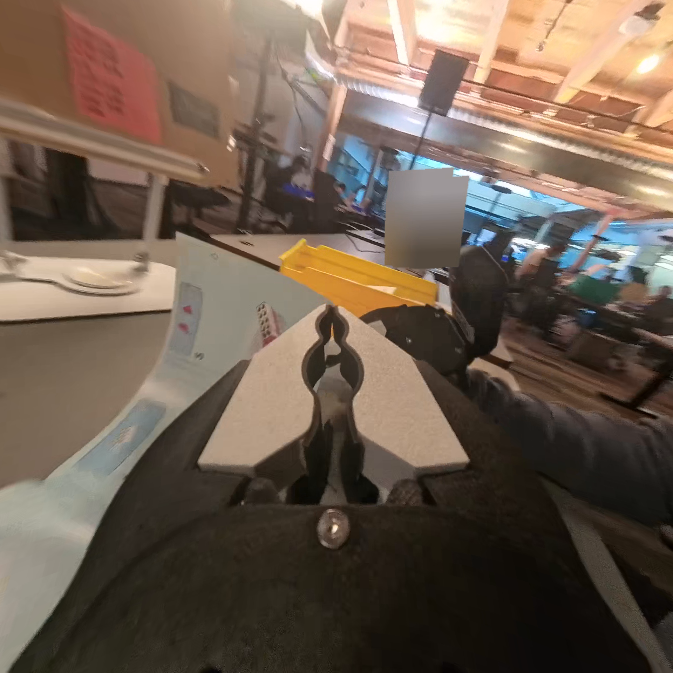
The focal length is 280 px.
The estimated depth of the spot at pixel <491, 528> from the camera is 5 centimeters.
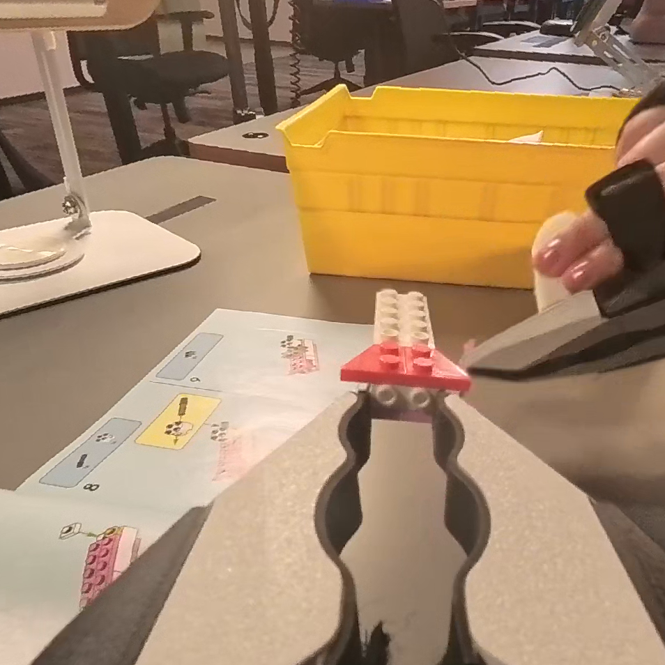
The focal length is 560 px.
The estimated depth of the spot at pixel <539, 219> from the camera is 40 centimeters.
